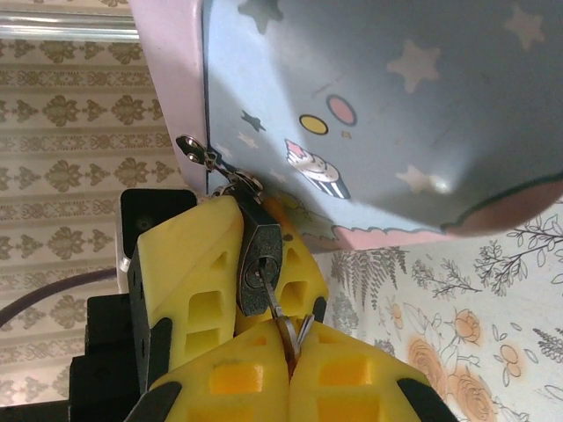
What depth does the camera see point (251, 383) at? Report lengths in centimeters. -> Approx. 7.3 centimeters
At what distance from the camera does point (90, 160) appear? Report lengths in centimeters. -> Approx. 73.2 centimeters
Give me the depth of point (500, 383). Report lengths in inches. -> Approx. 6.3 inches
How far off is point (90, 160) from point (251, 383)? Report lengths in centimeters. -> Approx. 79.0 centimeters
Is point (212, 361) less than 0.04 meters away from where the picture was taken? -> No
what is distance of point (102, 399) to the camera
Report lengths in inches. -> Approx. 4.8 inches
